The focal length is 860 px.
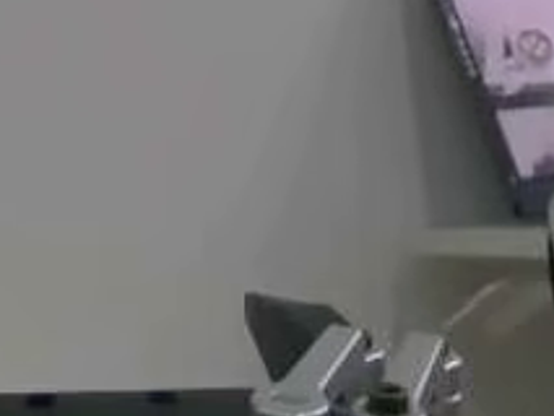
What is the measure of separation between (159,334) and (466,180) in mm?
299

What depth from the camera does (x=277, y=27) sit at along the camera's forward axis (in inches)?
28.13

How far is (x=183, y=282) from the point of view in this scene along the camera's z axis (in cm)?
67.5

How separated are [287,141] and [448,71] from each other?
0.165 meters

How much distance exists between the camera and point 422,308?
2.508 ft

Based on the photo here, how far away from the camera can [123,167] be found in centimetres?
65.4

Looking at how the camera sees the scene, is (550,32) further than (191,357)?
Yes

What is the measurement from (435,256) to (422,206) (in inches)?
1.65

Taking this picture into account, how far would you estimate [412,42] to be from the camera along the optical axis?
2.525 ft

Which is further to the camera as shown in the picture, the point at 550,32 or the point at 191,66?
the point at 550,32

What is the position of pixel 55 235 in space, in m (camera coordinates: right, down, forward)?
(-0.164, 0.022, 0.630)

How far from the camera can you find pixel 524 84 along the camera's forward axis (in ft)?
2.436

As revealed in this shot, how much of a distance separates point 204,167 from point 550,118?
0.275m

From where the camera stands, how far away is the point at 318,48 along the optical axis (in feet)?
2.396

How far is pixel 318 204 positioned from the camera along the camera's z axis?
727mm

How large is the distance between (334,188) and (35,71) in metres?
0.264

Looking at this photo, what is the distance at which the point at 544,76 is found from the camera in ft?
2.471

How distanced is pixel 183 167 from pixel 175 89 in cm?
6.2

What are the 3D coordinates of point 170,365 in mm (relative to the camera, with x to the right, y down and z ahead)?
(-83, 120, 668)

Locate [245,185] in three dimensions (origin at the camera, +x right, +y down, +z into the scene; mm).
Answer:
(-27, -18, 699)
